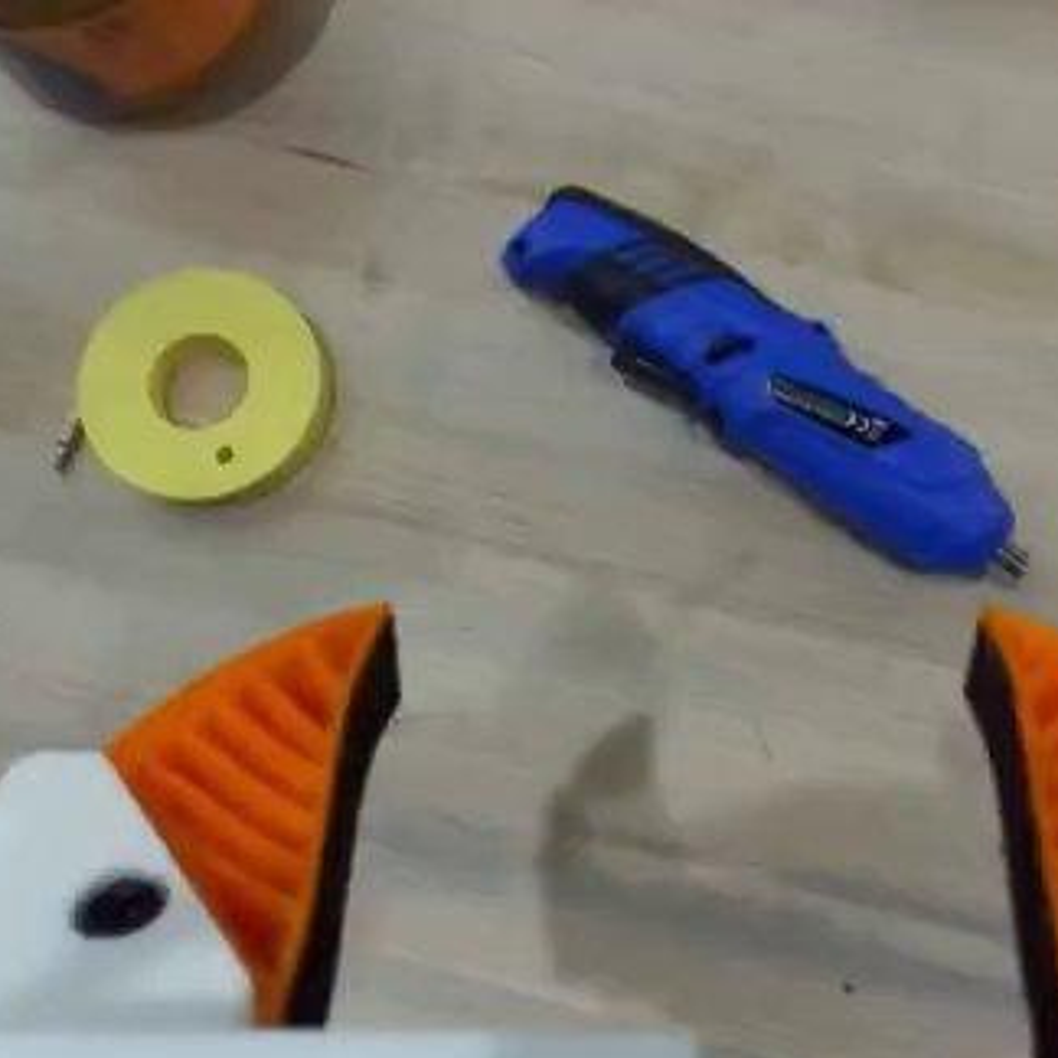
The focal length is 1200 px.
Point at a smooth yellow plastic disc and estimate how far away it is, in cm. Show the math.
Position in the image: (184, 462)
Edge pixels: (80, 386), (328, 386)
Size in pixels = 328 − 80 = 248 px
Physical size ≈ 9.2 cm
Distance = focal length × physical size ÷ size in pixels = 1200 × 9.2 ÷ 248 = 44.5 cm
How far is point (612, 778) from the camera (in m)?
0.429
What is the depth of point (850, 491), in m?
0.412
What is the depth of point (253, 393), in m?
0.438
